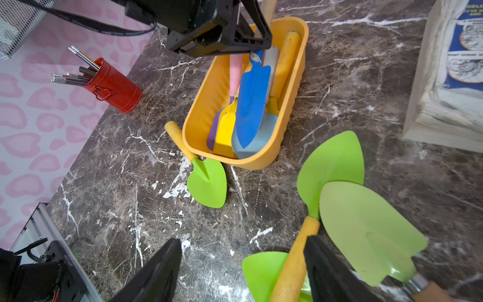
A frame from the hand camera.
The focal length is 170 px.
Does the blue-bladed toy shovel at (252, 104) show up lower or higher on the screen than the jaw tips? Higher.
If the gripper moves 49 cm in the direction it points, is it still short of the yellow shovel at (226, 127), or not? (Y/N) N.
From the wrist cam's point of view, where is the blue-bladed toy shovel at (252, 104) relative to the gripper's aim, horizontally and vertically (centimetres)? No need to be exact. Right: 2 cm, then up: 4 cm.
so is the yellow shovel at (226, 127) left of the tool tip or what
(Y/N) Y.
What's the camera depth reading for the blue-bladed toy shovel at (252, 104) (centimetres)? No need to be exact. 24 cm.
